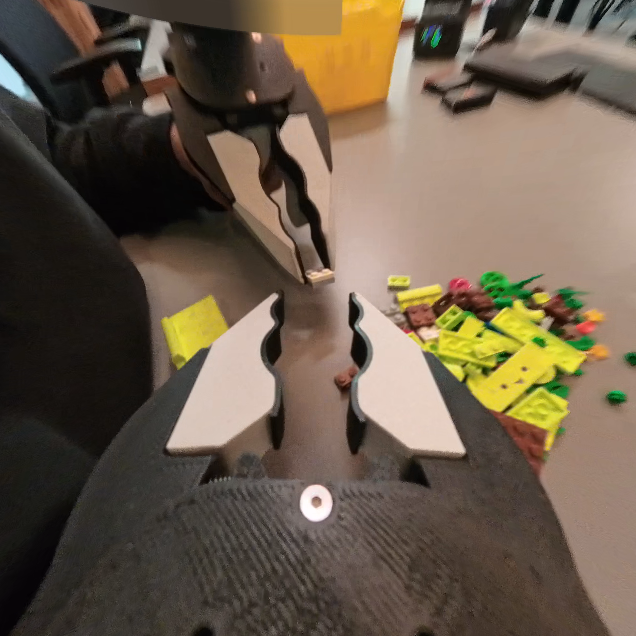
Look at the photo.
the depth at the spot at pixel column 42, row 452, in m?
Its depth is about 0.124 m.
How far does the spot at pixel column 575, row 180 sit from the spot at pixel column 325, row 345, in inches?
I'd say 11.5 in.
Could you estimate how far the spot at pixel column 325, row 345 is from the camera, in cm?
19.3 cm from the camera.
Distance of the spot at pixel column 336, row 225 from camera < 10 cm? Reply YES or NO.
NO.
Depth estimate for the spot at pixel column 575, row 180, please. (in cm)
Its depth is about 25.6 cm.
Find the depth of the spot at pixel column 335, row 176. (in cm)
Close to 30.7 cm.
